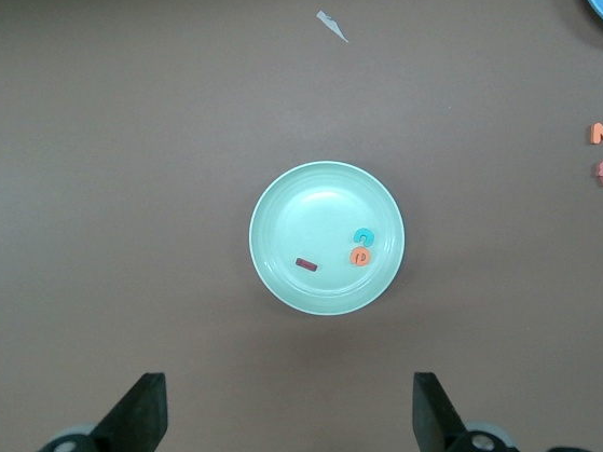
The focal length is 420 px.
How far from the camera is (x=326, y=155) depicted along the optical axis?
54.7cm

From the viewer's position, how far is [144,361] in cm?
59.3

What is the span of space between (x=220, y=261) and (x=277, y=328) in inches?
4.71

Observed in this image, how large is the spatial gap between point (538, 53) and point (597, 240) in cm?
25.3

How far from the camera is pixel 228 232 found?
567mm

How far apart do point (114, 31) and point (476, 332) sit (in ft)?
2.051

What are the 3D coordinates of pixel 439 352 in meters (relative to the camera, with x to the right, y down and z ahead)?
(0.187, 0.171, 0.557)

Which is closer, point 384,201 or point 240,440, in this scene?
point 384,201

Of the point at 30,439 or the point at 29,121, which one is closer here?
the point at 29,121

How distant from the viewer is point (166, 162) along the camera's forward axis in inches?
22.25

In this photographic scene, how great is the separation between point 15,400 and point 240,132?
1.651 ft

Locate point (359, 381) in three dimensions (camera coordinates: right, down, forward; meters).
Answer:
(0.080, 0.213, 0.570)

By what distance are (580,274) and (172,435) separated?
60.3 cm

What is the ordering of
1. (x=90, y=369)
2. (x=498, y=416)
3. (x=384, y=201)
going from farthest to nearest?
(x=90, y=369) → (x=498, y=416) → (x=384, y=201)

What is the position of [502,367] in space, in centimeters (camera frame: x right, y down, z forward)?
(27.1, 19.1, 55.2)

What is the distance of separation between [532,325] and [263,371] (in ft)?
1.209

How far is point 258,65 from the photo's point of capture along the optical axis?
0.544m

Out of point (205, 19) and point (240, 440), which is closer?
point (205, 19)

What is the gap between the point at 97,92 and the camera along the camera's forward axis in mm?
564

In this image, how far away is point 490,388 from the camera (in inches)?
21.90

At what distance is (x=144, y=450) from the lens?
0.437 feet

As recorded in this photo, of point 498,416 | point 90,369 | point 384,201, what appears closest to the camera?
point 384,201

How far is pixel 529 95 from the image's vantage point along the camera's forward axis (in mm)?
520
